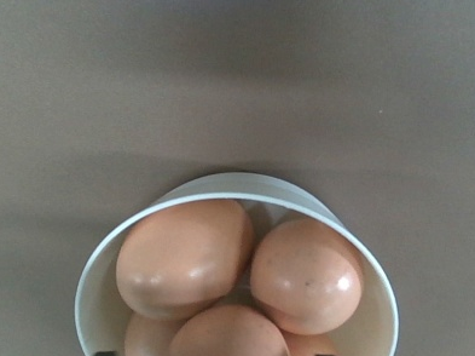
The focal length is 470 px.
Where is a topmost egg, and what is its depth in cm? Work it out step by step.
Position in the image: (183, 257)
Edge pixels: (117, 282), (252, 237)
Size in pixels = sqrt((252 - 117)^2 + (282 - 237)^2) = 142 px
Physical size ≈ 5.0 cm
Distance = focal length * physical size / size in pixels = 470 * 5.0 / 142 = 16.5 cm
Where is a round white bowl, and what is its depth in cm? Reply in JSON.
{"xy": [365, 339], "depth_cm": 18.4}
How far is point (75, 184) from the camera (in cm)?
19.9
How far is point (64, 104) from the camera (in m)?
0.184
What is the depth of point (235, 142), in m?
0.188
